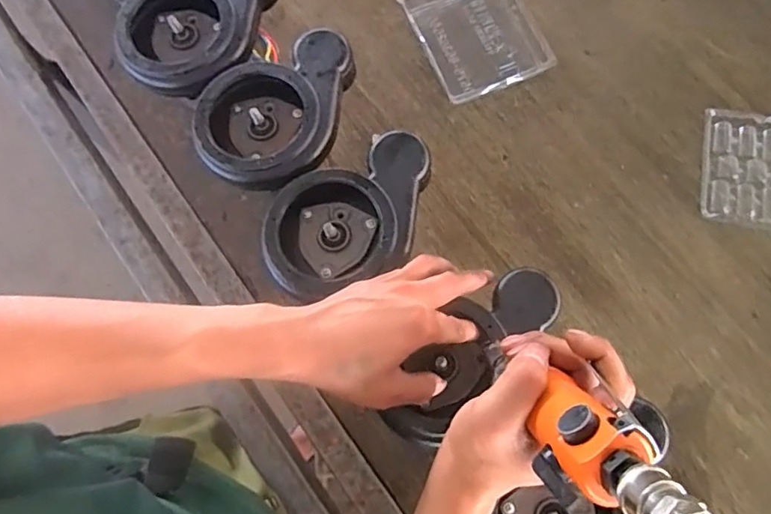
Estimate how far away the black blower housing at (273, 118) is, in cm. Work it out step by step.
Edges: (196, 151), (355, 70)
Real size ~ 16.3 cm
Size in pixels = sqrt((355 - 196)**2 + (151 - 70)**2) = 178 px
Focal length ~ 550 px
Distance = focal length * real size / size in pixels = 550 * 16.3 / 178 = 50.4 cm
